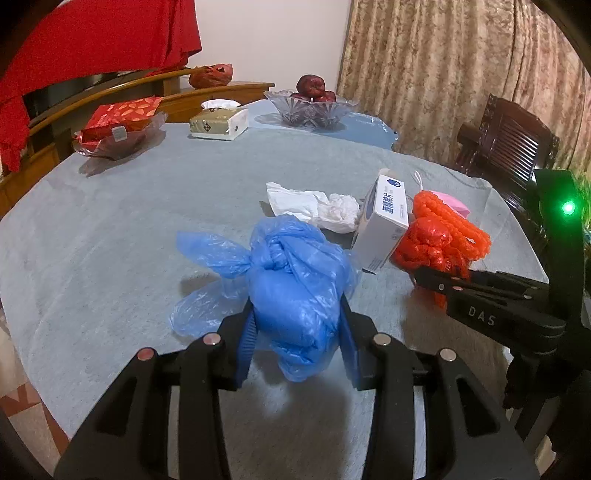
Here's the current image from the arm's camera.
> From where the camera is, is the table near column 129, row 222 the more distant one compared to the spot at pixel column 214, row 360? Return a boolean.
True
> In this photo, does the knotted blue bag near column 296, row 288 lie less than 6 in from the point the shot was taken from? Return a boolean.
True
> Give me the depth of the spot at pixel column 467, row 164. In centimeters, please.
It's 98.0 cm away.
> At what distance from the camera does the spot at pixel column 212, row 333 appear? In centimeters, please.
It's roughly 7.7 cm from the lens.
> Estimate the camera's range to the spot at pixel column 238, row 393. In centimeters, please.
Close to 11.7 cm.
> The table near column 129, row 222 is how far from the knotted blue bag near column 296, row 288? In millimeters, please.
About 249 mm.
